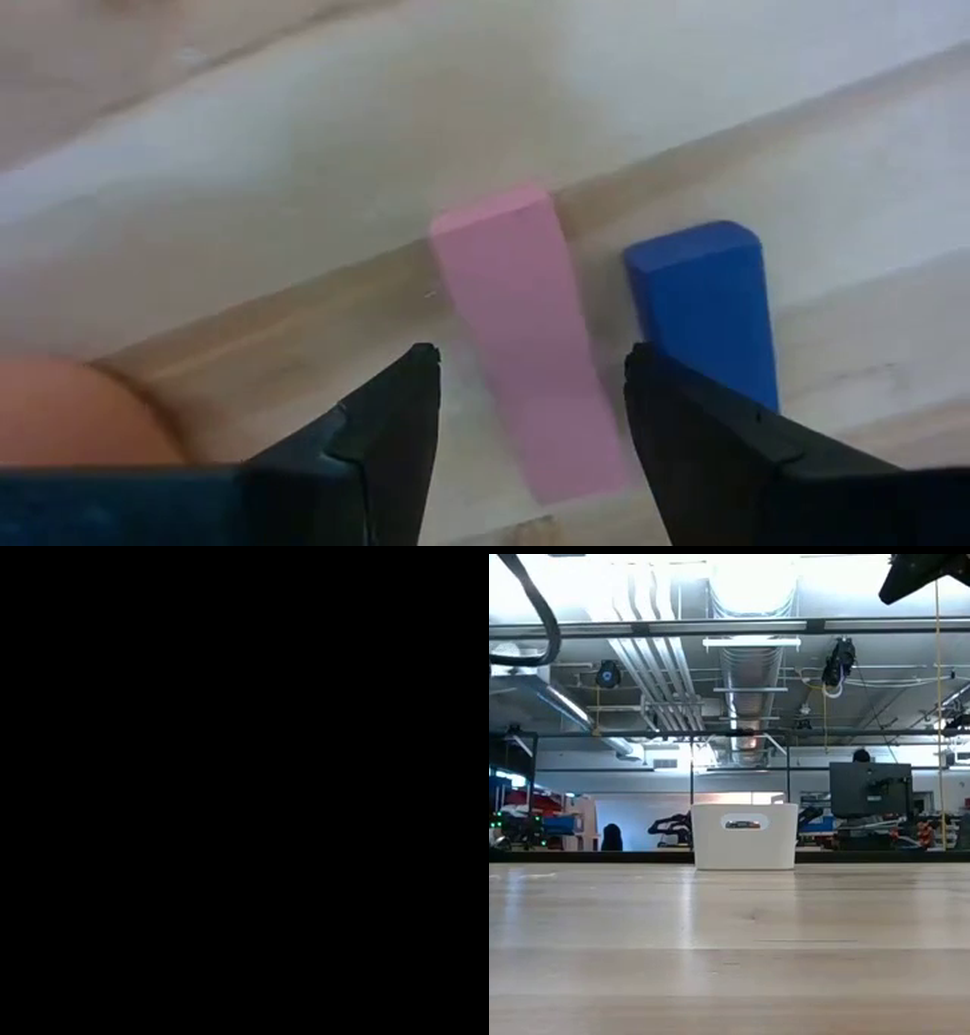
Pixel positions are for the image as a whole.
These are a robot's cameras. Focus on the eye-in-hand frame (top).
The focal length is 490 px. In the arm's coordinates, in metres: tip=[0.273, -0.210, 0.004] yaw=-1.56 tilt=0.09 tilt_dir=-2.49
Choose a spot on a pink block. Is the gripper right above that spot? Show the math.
Pink block: pixel (521, 358)
Going straight down, the gripper lands at: (534, 362)
Error right in the picture ≈ -0.003 m
Error up in the picture ≈ 0.001 m
Picture right, in the arm's axes = (cos(yaw), sin(yaw)) = (cos(-1.56), sin(-1.56)) = (0.011, -1.000)
Picture up, in the arm's axes = (-sin(yaw), cos(yaw)) = (1.000, 0.011)
Move = error right × picture right + error up × picture up = -0.003 × (0.011, -1.000) + 0.001 × (1.000, 0.011) = (0.001, 0.003) m
Goal = tip + move = (0.273, -0.210) + (0.001, 0.003) = (0.274, -0.207) m
Distance to move = √(0.001² + 0.003²) = 0.003 m
Lined up (within 0.02 m)? 0.003 < 0.02, so yes
